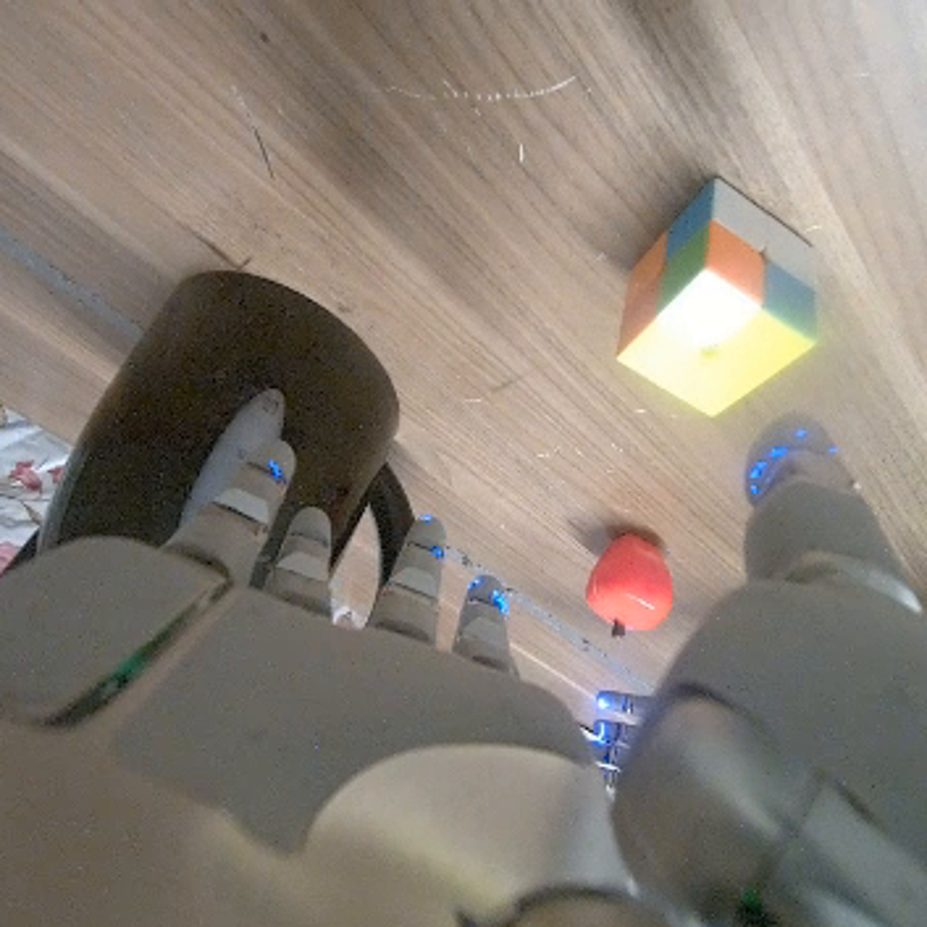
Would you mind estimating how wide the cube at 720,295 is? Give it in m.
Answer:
roughly 0.067 metres
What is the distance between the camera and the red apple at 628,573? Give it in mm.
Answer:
roughly 392 millimetres
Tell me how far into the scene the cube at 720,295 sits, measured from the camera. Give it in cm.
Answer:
roughly 19.3 centimetres
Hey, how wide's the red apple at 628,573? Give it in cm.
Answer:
roughly 5.3 centimetres
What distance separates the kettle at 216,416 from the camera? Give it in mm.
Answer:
roughly 280 millimetres
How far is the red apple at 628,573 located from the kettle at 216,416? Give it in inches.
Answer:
roughly 10.6 inches
